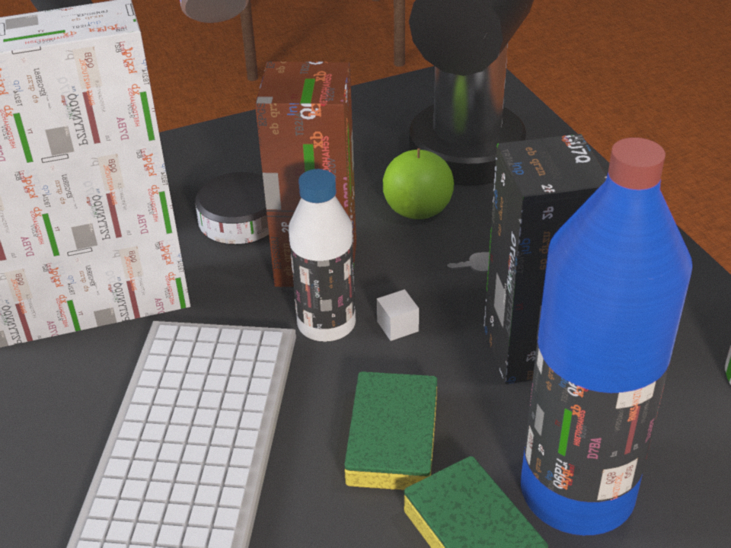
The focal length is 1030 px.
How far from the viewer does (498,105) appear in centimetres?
107.7

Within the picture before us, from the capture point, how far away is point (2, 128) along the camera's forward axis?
2.608 ft

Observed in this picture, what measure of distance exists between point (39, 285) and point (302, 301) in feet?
0.753

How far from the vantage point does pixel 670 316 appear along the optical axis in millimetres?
631

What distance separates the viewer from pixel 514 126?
1.120 metres

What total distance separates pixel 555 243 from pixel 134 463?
14.83 inches

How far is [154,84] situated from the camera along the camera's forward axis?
8.595 feet

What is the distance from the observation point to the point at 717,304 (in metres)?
0.949

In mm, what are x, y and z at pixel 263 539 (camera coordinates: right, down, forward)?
(-76, 198, 768)

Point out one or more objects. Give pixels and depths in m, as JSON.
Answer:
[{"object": "sponge", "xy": [391, 431], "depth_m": 0.811}, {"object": "can", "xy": [233, 208], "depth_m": 1.019}]

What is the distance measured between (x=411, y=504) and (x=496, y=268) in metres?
0.213

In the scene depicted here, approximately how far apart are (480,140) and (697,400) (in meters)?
0.371

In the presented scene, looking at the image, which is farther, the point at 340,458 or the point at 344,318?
the point at 344,318

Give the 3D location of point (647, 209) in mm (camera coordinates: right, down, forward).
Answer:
(164, -37, 600)

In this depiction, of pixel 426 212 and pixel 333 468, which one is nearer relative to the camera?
pixel 333 468

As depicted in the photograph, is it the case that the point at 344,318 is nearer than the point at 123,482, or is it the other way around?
the point at 123,482

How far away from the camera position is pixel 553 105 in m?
2.500

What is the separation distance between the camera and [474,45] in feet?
3.264
